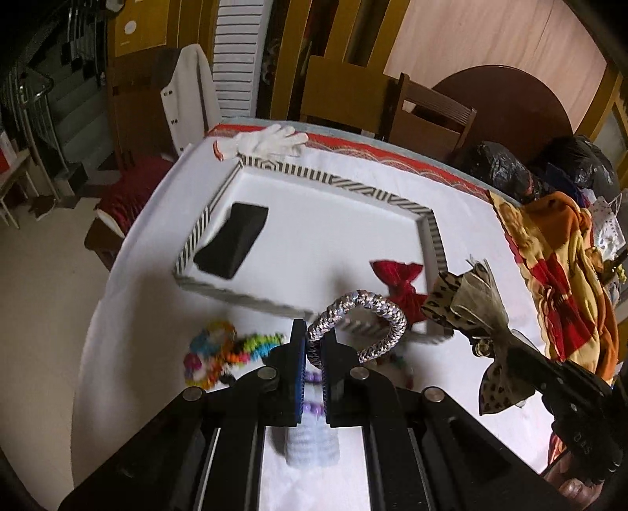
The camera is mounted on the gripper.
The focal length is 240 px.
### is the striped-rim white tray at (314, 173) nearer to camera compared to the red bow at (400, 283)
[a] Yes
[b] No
[b]

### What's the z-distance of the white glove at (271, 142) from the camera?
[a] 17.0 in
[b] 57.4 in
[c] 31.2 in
[a]

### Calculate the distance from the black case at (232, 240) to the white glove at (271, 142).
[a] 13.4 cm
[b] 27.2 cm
[b]

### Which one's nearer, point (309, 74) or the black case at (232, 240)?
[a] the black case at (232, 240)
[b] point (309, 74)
[a]

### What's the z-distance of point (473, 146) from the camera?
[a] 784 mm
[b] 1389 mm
[a]

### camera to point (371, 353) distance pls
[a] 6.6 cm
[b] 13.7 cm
[b]

